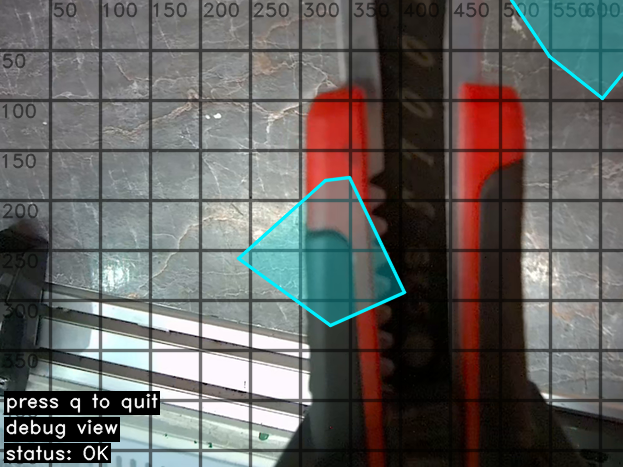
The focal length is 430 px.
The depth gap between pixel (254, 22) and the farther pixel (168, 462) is 10.7 cm.
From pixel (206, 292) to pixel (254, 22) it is 15.4 cm.
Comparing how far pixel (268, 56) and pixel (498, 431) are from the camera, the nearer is pixel (498, 431).
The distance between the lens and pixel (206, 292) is 29.8 cm.
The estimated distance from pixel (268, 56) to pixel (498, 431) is 21.8 cm.
